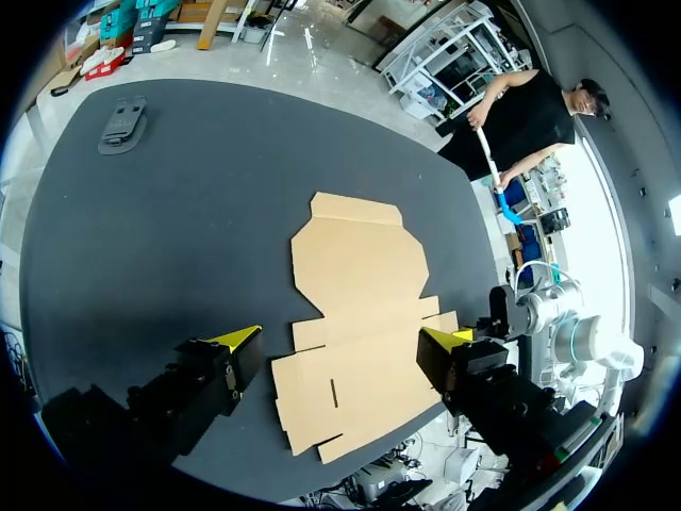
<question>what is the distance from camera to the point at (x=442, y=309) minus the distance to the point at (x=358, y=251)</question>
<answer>8.1 centimetres farther.</answer>
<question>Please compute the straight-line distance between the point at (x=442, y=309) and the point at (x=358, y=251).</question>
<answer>I'd say 23.2 centimetres.</answer>
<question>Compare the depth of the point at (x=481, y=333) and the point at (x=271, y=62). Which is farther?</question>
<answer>The point at (x=271, y=62) is the more distant one.</answer>
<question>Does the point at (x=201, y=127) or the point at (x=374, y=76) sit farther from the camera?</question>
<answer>Farther: the point at (x=374, y=76)</answer>
